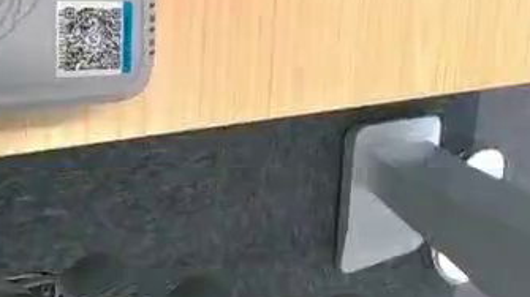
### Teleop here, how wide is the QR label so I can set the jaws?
2.0 cm.

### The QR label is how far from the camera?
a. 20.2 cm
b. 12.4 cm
a.

